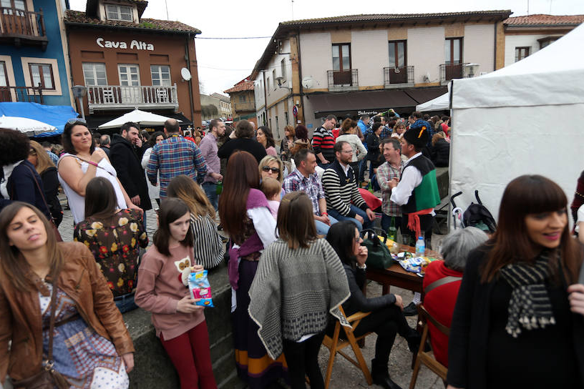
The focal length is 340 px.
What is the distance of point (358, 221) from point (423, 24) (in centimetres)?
2027

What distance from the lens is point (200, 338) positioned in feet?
7.60

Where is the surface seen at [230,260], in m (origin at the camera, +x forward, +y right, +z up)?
(2.62, -0.48, -0.52)

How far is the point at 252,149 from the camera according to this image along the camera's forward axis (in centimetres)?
515

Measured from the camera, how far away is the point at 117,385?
1.80 meters

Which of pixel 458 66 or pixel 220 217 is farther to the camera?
pixel 458 66

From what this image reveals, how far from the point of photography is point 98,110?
55.7 feet

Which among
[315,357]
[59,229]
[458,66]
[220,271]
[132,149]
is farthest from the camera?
[458,66]

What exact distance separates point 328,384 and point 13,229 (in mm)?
2466

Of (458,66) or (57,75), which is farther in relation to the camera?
(458,66)

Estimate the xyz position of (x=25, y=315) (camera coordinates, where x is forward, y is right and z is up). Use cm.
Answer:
(157, -125, -57)

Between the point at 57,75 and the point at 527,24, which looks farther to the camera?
the point at 527,24

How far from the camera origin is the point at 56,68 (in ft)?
51.9

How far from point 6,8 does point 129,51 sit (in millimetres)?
4991

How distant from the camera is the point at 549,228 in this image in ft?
4.49

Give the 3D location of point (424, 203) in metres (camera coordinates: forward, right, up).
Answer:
(4.19, 1.64, -0.11)

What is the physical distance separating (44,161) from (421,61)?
70.7 ft

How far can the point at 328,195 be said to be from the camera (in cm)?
459

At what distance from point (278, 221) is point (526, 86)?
3644mm

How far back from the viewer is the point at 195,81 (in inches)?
764

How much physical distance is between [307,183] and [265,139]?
2.71 m

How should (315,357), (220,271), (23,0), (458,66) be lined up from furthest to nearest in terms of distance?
(458,66)
(23,0)
(220,271)
(315,357)

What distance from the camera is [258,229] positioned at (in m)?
2.61
